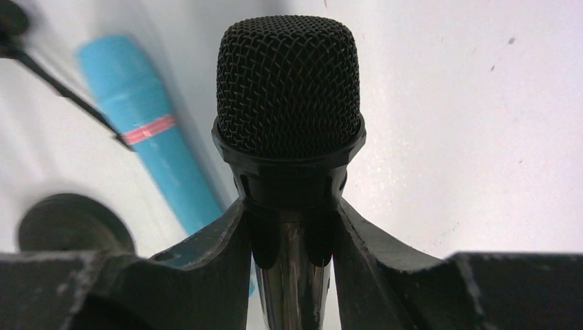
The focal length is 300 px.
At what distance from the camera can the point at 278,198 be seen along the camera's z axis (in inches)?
3.89

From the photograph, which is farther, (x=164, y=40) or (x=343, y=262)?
(x=164, y=40)

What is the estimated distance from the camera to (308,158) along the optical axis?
89 millimetres

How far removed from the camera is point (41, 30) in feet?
0.749

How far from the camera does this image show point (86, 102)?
0.231 m

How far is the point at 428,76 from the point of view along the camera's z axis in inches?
8.58

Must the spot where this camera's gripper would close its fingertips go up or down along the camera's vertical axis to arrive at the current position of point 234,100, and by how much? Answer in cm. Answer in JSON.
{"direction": "up", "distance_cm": 3.7}

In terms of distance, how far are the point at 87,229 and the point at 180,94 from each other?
15.2 cm

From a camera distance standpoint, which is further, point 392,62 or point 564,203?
point 564,203

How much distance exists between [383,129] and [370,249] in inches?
6.69

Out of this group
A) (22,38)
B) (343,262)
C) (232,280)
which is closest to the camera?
(232,280)

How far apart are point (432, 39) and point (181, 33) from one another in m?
0.185

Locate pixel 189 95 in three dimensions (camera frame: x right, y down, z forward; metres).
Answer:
(-0.083, -0.056, 0.236)

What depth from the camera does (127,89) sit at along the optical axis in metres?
0.198

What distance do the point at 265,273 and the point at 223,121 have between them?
0.227ft

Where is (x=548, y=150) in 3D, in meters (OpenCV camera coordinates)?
(0.198, -0.012, 0.228)

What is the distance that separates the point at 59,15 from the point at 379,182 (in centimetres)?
28.2

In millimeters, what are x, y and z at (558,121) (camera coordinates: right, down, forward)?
(200, -34, 221)

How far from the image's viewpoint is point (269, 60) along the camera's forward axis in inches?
3.15

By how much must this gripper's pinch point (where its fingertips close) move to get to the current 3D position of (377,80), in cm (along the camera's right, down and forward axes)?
(6.3, -8.2, 7.2)

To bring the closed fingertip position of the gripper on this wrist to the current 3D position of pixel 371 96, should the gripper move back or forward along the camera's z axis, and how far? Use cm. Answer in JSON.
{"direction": "forward", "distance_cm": 7.6}

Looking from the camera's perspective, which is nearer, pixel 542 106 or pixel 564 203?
pixel 542 106

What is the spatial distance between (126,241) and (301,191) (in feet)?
0.811

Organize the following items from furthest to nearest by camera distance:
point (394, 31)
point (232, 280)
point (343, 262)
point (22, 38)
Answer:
point (22, 38)
point (394, 31)
point (343, 262)
point (232, 280)

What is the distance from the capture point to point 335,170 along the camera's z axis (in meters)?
0.095

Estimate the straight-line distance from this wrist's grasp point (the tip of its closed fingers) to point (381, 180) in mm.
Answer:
121

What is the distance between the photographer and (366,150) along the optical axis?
9.40 inches
